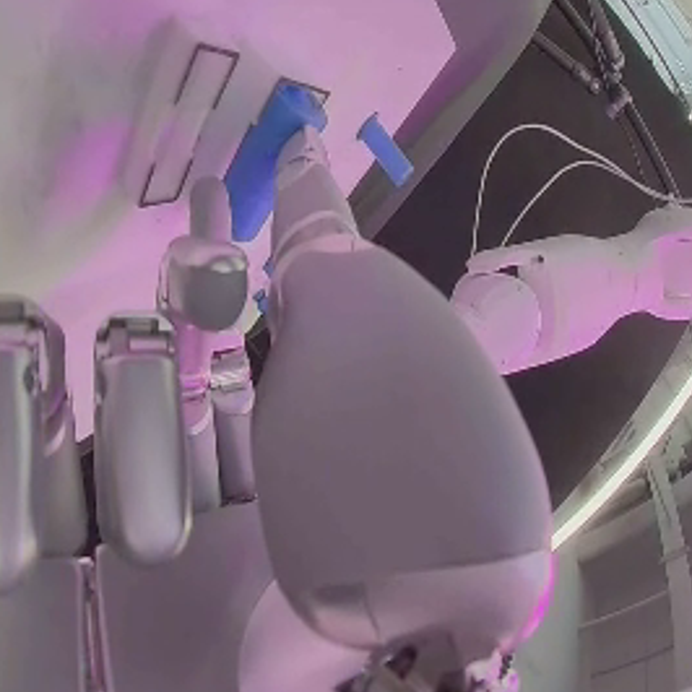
Between the surface at 63,175 and the surface at 290,53, which is at greater depth?
=> The surface at 290,53.
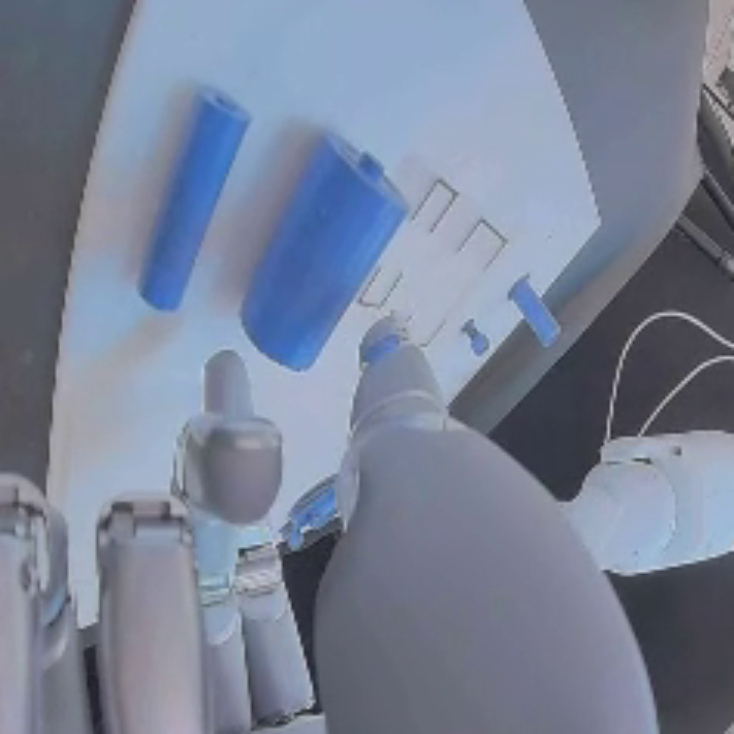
Between the surface at 524,94 and the surface at 648,174, which is at greater depth?
=> The surface at 648,174.
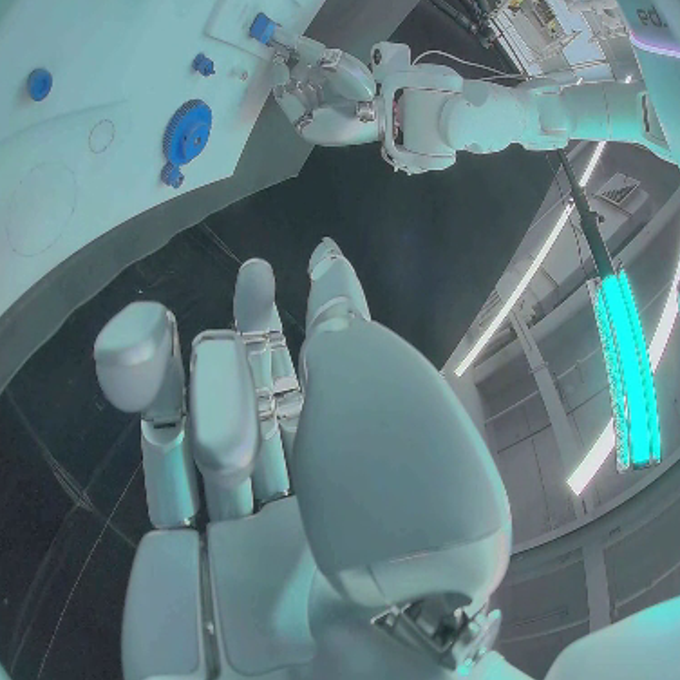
Between the surface at 429,321 and the surface at 201,143, which is at greater depth?
=> The surface at 429,321.
